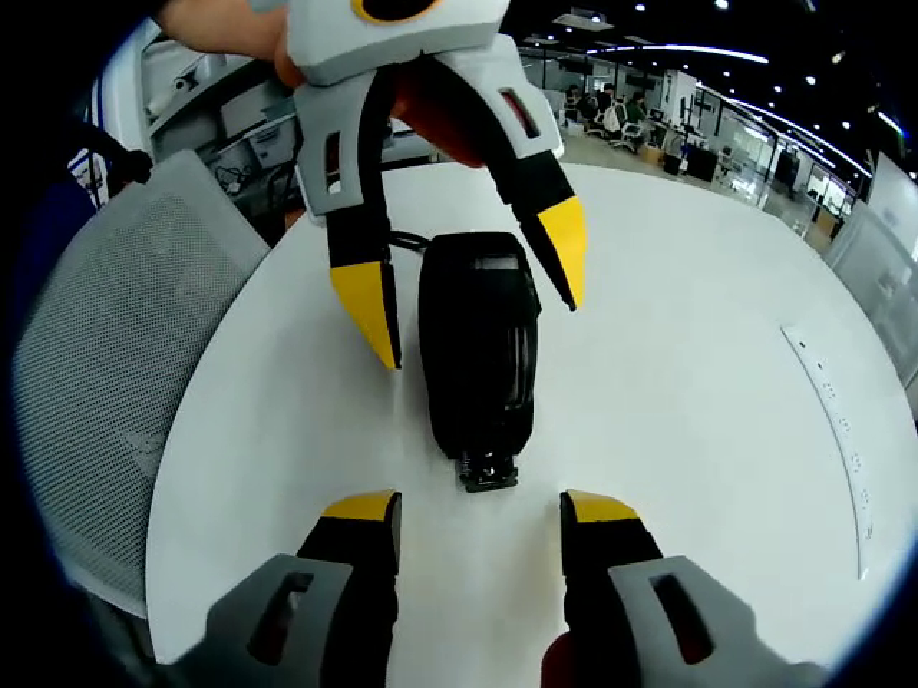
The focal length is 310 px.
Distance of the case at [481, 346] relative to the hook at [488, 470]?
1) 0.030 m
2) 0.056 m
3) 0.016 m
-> 2
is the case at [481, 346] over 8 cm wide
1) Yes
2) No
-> 2
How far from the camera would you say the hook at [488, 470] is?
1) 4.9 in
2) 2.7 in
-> 1
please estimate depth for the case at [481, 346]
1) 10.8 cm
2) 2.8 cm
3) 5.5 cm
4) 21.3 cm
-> 1
